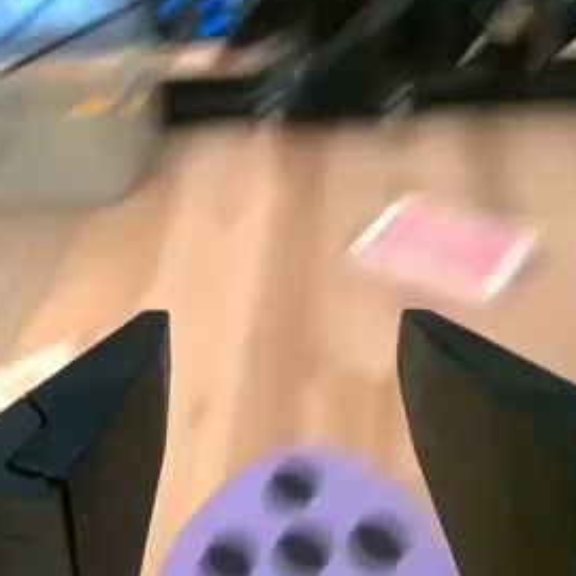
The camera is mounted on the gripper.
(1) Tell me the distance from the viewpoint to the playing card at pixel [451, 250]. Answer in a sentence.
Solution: From the lens, the playing card at pixel [451, 250] is about 0.41 m away.
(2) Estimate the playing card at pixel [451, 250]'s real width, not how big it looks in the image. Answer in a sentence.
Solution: The playing card at pixel [451, 250] measures 0.09 m across.
